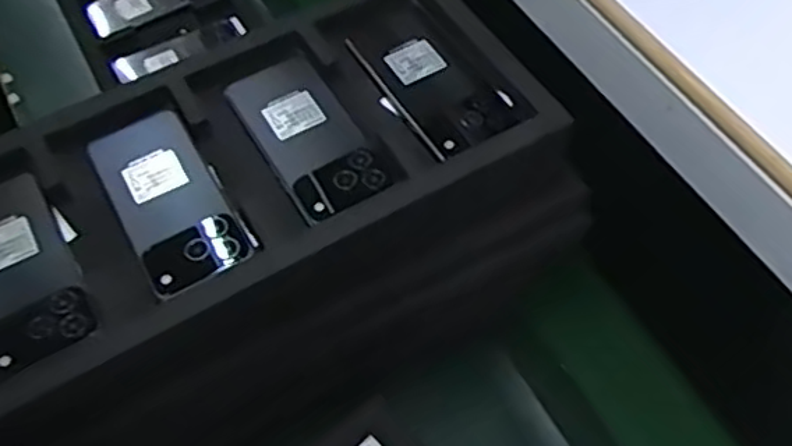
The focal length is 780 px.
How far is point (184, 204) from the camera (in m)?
0.56
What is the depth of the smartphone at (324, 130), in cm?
59.9
